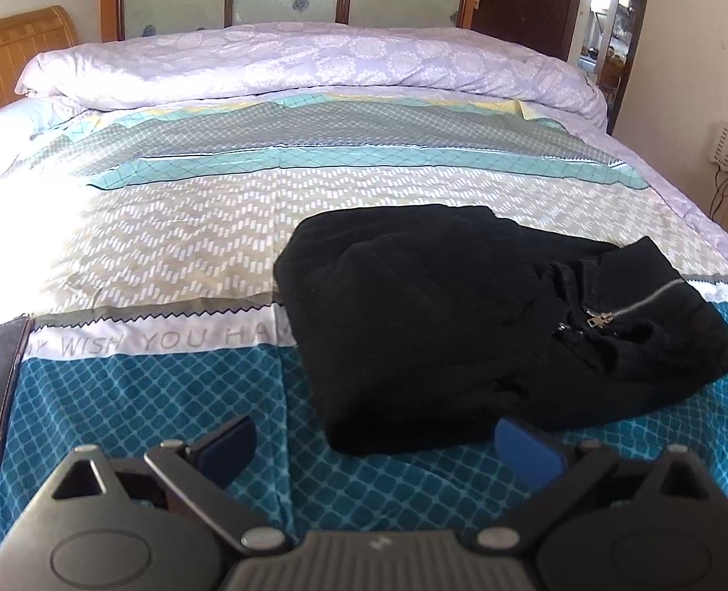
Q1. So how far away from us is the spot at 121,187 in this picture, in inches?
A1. 18.7

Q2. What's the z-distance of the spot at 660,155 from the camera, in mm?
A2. 1547

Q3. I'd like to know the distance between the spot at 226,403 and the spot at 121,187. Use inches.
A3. 16.5

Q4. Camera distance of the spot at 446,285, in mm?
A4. 252

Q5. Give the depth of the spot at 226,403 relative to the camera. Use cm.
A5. 23.3

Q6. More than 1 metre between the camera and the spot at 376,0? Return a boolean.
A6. true

